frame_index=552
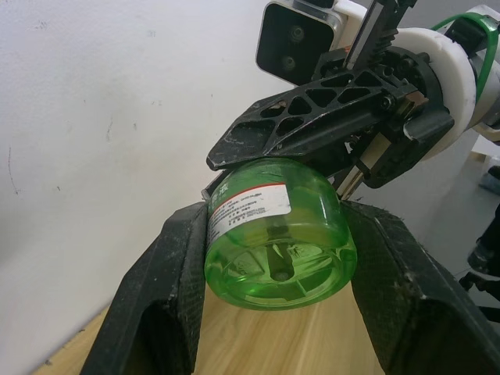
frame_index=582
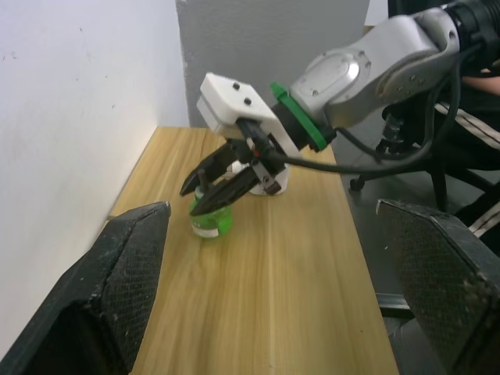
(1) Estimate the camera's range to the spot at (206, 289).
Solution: In this image, the depth of the spot at (206, 289) is roughly 28.2 centimeters.
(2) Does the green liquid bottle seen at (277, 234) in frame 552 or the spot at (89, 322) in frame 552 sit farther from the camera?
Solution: Of the green liquid bottle seen at (277, 234) in frame 552 and the spot at (89, 322) in frame 552, the one with the larger depth is the spot at (89, 322) in frame 552.
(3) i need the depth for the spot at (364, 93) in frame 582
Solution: The depth of the spot at (364, 93) in frame 582 is 24.5 centimeters.
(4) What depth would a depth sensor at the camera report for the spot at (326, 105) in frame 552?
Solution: The image puts the spot at (326, 105) in frame 552 at a depth of 10.8 centimeters.
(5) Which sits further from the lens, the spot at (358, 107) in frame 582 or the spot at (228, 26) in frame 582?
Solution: From the camera's viewpoint, the farther of the spot at (228, 26) in frame 582 and the spot at (358, 107) in frame 582 is the spot at (228, 26) in frame 582.
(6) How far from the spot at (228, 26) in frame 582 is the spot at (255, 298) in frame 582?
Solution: In the real scene, the spot at (255, 298) in frame 582 and the spot at (228, 26) in frame 582 are separated by 58.2 centimeters, point to point.
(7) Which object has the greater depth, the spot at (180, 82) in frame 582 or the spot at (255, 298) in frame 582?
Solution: Of the spot at (180, 82) in frame 582 and the spot at (255, 298) in frame 582, the one sitting further away is the spot at (180, 82) in frame 582.
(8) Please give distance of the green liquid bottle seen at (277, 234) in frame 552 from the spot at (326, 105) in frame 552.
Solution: The 3D distance between the green liquid bottle seen at (277, 234) in frame 552 and the spot at (326, 105) in frame 552 comes to 5.7 centimeters.
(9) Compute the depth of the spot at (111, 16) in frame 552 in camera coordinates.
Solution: Looking through the camera, the spot at (111, 16) in frame 552 is about 23.0 centimeters away.
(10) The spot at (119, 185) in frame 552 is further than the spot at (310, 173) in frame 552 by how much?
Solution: Along the optical axis, the spot at (119, 185) in frame 552 is offset behind the spot at (310, 173) in frame 552 by 18.9 centimeters.
